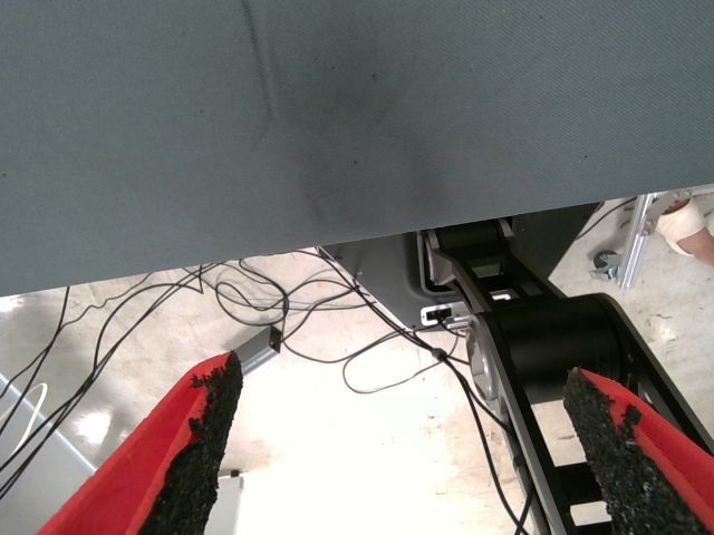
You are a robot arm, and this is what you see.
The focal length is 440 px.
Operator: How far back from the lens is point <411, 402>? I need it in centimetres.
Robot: 168.9 cm
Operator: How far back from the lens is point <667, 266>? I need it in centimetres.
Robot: 133.8 cm
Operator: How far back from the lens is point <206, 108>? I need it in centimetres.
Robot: 18.4 cm
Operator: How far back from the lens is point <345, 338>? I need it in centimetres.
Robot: 146.9 cm
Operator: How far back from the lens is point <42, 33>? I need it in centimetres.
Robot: 16.3 cm
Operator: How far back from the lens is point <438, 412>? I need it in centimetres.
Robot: 174.0 cm
